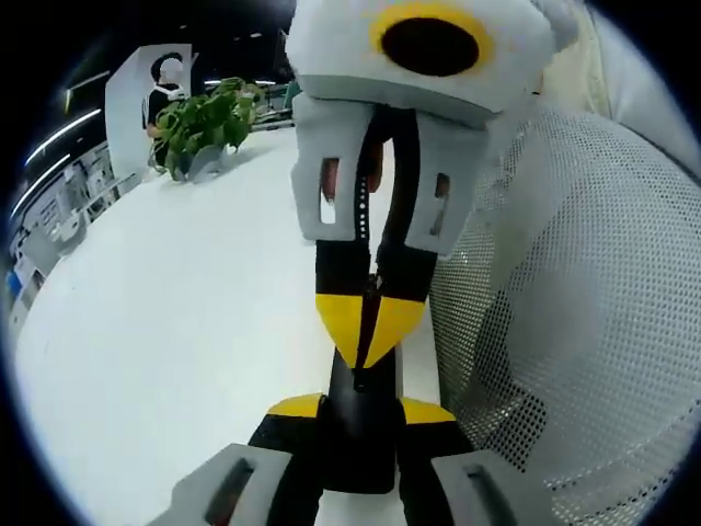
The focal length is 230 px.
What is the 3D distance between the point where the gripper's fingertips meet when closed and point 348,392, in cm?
1.5

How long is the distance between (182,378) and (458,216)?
0.663 feet

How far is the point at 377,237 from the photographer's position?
0.251 m

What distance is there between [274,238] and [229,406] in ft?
0.606

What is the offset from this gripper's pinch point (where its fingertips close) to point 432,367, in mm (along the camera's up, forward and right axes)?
(-5, 15, 48)

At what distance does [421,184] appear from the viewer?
8.6 centimetres

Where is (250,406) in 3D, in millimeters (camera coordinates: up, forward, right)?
(-76, 116, -69)

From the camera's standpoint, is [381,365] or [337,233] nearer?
[337,233]

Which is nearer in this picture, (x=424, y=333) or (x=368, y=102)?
(x=368, y=102)

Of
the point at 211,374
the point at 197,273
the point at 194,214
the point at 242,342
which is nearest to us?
the point at 211,374

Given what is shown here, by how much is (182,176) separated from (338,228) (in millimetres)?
670

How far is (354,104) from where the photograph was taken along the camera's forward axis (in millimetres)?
72

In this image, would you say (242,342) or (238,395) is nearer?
(238,395)

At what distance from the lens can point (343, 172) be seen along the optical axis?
0.083m

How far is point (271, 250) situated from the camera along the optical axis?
229 mm

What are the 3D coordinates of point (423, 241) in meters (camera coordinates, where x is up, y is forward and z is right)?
(0.018, 0.098, 0.027)

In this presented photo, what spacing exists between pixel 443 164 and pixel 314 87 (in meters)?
0.060

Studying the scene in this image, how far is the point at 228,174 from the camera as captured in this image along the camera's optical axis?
0.456 m

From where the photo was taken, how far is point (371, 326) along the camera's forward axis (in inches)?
4.51

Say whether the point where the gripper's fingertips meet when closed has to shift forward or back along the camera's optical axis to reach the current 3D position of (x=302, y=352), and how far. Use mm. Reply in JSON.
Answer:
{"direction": "forward", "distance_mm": 23}

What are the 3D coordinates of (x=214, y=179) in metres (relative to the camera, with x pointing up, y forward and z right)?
(0.253, 0.442, -0.364)

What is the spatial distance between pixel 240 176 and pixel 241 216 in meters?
0.228

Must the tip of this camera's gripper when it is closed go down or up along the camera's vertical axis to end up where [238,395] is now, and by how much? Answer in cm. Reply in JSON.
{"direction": "down", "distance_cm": 2.2}

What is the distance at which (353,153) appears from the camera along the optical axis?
3.17 inches

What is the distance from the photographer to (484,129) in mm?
74

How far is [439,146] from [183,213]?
0.431 m

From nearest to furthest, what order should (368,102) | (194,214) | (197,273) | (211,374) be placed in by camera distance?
1. (368,102)
2. (211,374)
3. (197,273)
4. (194,214)
